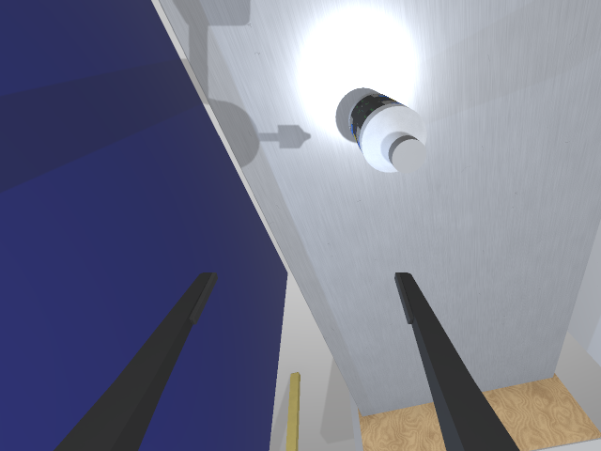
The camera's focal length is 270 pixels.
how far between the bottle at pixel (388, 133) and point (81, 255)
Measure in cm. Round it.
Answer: 52 cm
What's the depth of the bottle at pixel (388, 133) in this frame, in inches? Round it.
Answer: 9 in
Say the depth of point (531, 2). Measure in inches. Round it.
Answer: 11 in
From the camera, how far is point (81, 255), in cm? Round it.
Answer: 50 cm
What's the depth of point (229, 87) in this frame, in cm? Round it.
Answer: 36 cm
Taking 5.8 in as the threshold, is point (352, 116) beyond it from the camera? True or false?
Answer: True
